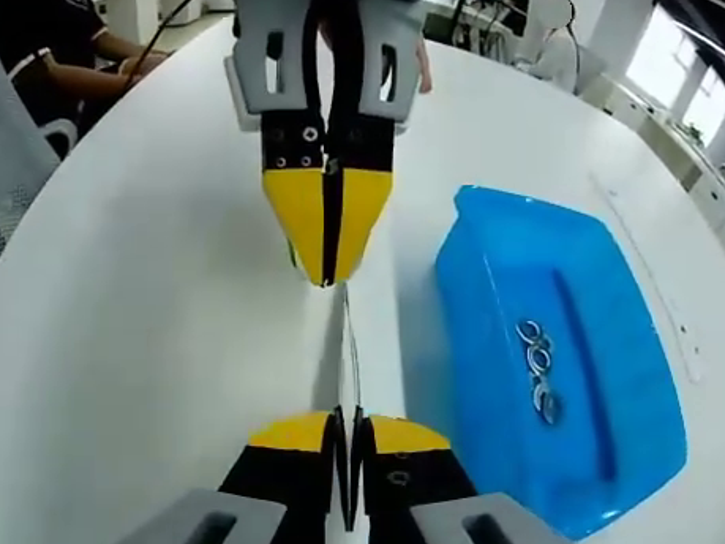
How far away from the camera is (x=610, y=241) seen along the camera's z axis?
0.569 ft

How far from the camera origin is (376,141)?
0.122 m

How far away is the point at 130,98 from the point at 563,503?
47.8cm

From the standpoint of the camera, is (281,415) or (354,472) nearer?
(354,472)

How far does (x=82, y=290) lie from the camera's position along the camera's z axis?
0.440ft

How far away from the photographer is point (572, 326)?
0.615ft

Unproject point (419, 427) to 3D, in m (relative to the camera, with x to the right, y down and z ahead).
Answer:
(0.018, 0.049, 0.096)

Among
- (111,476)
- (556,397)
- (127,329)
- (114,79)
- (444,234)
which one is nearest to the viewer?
(111,476)

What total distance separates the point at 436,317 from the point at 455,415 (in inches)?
2.12

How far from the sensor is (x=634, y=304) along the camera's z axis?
15.0cm

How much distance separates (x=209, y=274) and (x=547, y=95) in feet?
2.378

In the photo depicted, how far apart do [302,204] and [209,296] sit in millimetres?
75

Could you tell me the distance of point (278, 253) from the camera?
0.178m

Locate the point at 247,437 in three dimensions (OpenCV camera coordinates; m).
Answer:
(-0.047, 0.068, 0.119)

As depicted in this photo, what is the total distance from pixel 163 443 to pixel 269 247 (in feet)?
0.379

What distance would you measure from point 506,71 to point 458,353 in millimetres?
698

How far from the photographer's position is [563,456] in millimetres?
134

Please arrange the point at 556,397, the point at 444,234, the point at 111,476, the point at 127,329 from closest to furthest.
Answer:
1. the point at 111,476
2. the point at 127,329
3. the point at 556,397
4. the point at 444,234

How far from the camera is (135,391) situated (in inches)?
4.56

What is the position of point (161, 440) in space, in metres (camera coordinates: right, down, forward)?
(-0.082, 0.071, 0.108)

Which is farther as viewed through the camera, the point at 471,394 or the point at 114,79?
the point at 114,79

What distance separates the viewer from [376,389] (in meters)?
0.144

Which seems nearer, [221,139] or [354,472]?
[354,472]
